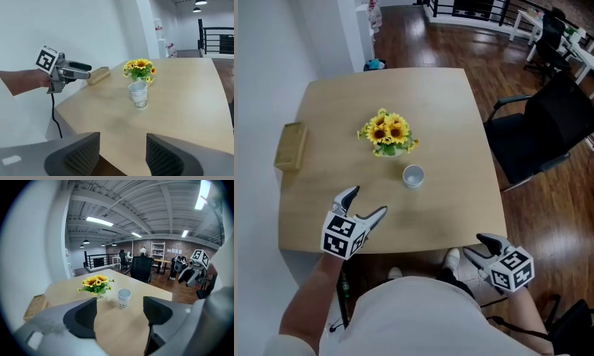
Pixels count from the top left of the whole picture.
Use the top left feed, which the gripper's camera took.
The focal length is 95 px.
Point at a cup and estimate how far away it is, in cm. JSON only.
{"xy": [139, 94], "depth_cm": 37.1}
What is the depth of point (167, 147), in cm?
7.1
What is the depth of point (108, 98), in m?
0.570
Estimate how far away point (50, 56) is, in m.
0.239
